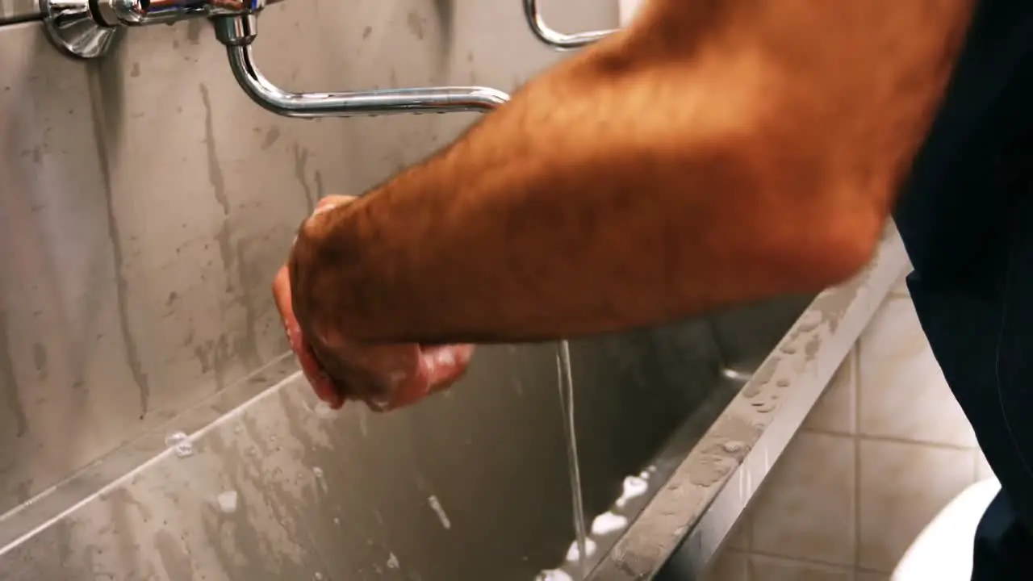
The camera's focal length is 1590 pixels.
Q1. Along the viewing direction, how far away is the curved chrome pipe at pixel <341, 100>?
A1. Approximately 97.5 cm.

